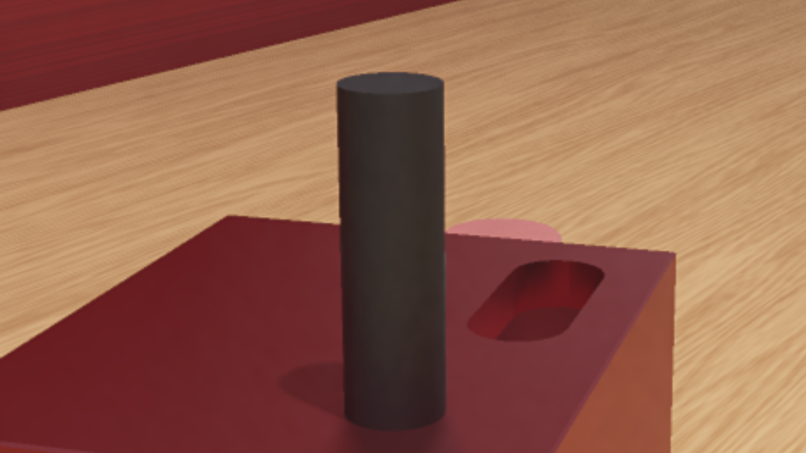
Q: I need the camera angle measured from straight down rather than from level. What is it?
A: Roughly 73 deg
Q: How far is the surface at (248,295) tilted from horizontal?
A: Roughly 0 deg
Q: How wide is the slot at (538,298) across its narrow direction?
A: Roughly 2 centimeters
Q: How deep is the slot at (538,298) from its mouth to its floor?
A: Roughly 1 centimeter
